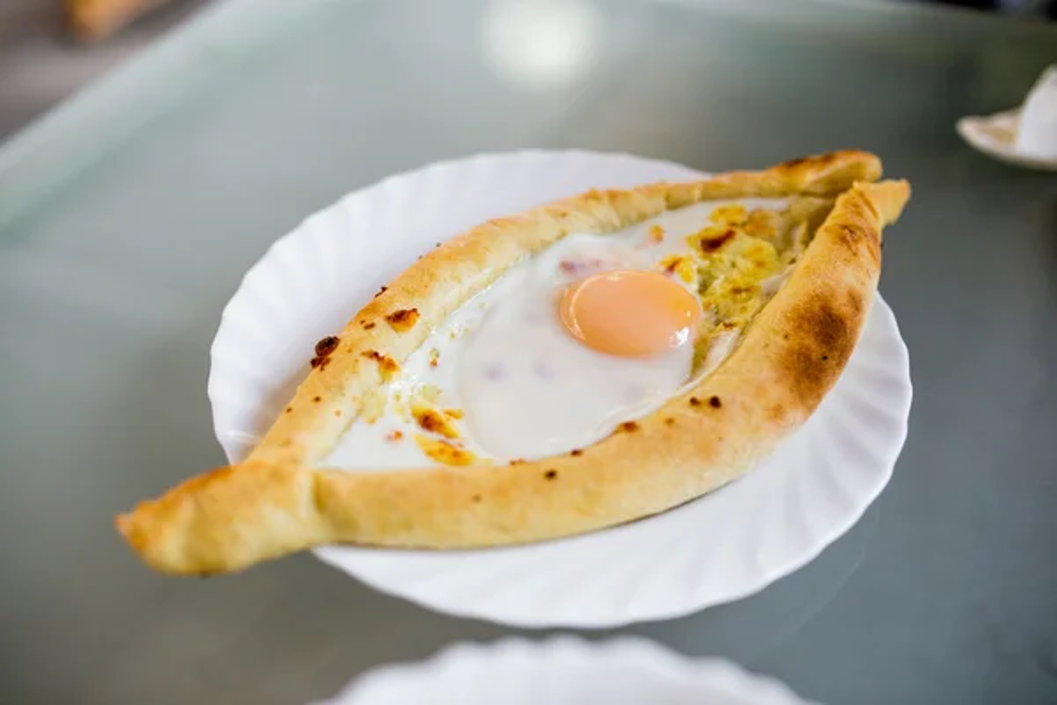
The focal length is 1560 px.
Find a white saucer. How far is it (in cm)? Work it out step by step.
Pixel: (601, 559)
Endpoints: (247, 279), (834, 538)
Apparent span = √((834 - 247)² + (538 - 279)²) = 642 px
Physical span ≈ 18.1 cm
Depth = focal length × physical span / apparent span = 1560 × 18.1 / 642 = 44.0 cm
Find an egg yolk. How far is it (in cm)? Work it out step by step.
Pixel: (629, 312)
Endpoints: (559, 309), (700, 318)
Apparent span = √((700 - 559)² + (318 - 309)²) = 141 px
Physical span ≈ 4.4 cm
Depth = focal length × physical span / apparent span = 1560 × 4.4 / 141 = 48.7 cm
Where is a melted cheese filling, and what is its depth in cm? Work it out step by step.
Pixel: (559, 376)
Endpoints: (323, 464), (830, 203)
Apparent span = √((830 - 323)² + (464 - 203)²) = 570 px
Physical span ≈ 17.2 cm
Depth = focal length × physical span / apparent span = 1560 × 17.2 / 570 = 47.1 cm
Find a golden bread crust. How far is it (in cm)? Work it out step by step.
Pixel: (554, 483)
Endpoints: (138, 547), (878, 265)
Apparent span = √((878 - 138)² + (547 - 265)²) = 792 px
Physical span ≈ 22.0 cm
Depth = focal length × physical span / apparent span = 1560 × 22.0 / 792 = 43.3 cm
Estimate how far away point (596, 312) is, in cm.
48.1
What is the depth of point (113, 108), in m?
0.609
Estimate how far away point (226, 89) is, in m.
0.636
